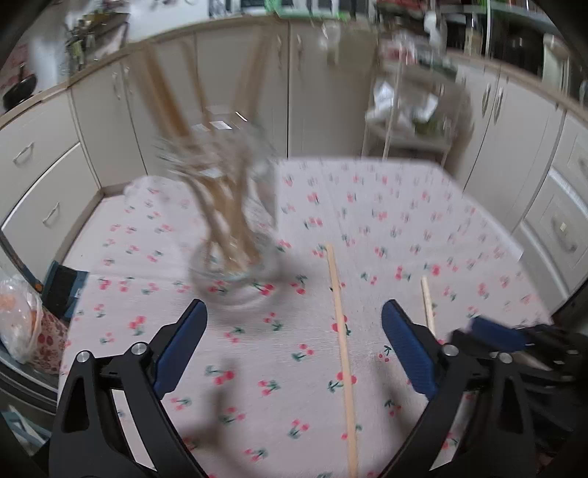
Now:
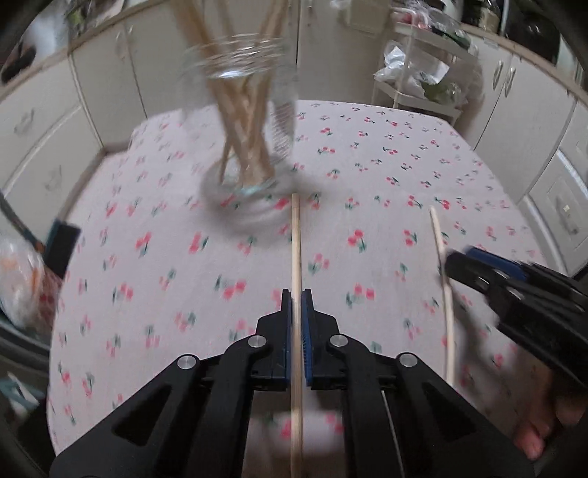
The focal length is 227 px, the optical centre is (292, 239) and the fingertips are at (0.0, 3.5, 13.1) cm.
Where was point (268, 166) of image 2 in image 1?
[252, 249]
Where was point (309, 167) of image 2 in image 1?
[295, 245]
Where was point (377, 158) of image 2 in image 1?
[365, 225]
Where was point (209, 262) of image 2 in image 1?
[199, 349]
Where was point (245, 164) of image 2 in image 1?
[228, 253]
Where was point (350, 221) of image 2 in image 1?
[336, 305]
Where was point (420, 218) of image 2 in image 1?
[409, 290]
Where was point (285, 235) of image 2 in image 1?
[271, 323]
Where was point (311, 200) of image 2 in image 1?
[296, 284]
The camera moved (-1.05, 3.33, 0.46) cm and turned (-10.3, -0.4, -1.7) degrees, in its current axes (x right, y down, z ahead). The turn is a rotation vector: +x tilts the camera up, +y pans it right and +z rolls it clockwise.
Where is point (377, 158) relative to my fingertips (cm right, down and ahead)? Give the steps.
Same point in image 1: (365, 225)
Lens distortion: too large to triangulate
Estimated depth ≈ 21.2 cm
Right of the camera ≈ 8.7 cm
Down from the camera ≈ -8.4 cm
Offset = (right, down, depth) − fingertips = (8.7, -8.4, 21.2) − (0.0, 3.5, 13.1) = (8.7, -11.9, 8.1) cm
Would the fingertips close on that exact spot? no
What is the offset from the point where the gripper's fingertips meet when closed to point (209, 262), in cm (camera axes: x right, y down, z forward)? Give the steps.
Same point in image 1: (199, 349)
Lens distortion: too large to triangulate
Estimated depth ≈ 13.8 cm
Right of the camera ≈ -5.3 cm
Down from the camera ≈ 1.5 cm
Offset = (right, down, depth) − fingertips = (-5.3, 1.5, 13.8) − (0.0, 3.5, 13.1) = (-5.3, -2.0, 0.7) cm
Would the fingertips close on that exact spot? no
